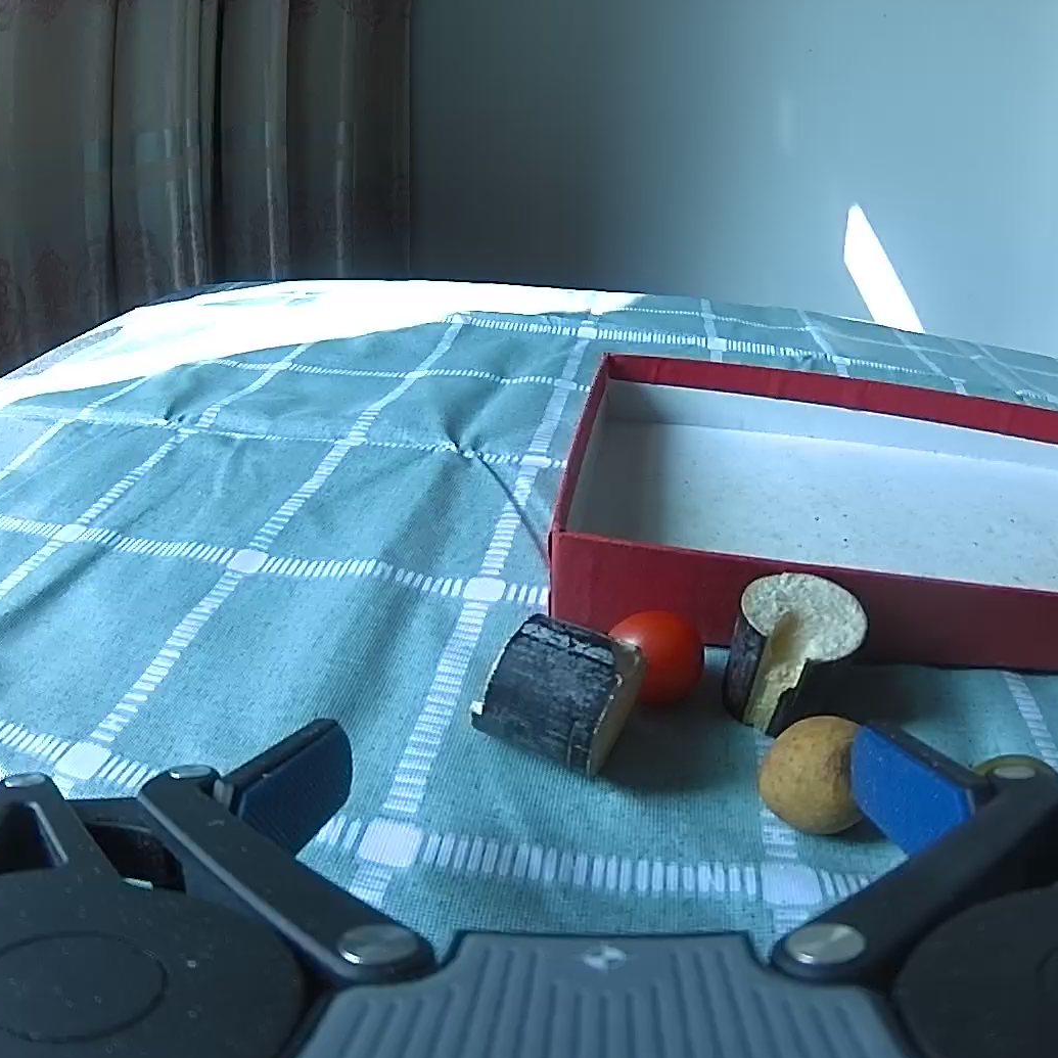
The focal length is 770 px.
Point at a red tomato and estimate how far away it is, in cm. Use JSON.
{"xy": [660, 656], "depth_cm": 19.5}
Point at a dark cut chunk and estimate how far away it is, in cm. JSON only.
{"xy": [558, 705], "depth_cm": 16.8}
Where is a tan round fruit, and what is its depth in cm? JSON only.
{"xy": [810, 772], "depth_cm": 16.0}
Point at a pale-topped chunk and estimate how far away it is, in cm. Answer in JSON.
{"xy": [793, 645], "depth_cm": 18.6}
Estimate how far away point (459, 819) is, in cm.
16.3
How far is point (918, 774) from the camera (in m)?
0.106
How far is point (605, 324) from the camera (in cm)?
51.7
